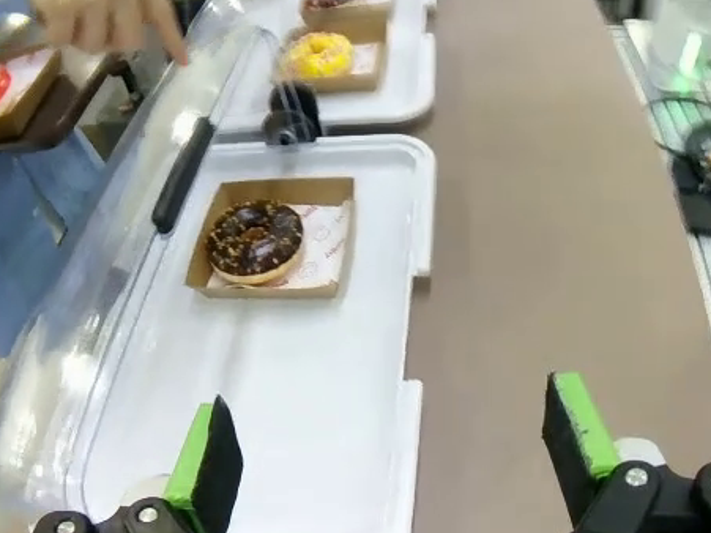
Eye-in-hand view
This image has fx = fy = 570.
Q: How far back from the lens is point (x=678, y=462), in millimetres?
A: 369 mm
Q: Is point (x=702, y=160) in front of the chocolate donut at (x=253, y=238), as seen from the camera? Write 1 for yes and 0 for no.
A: 0
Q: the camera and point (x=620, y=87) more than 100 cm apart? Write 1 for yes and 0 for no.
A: 0
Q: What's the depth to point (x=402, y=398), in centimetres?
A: 41.4 cm
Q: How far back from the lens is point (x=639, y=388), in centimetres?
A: 41.1 cm
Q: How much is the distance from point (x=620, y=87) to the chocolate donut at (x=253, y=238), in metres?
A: 0.480 m
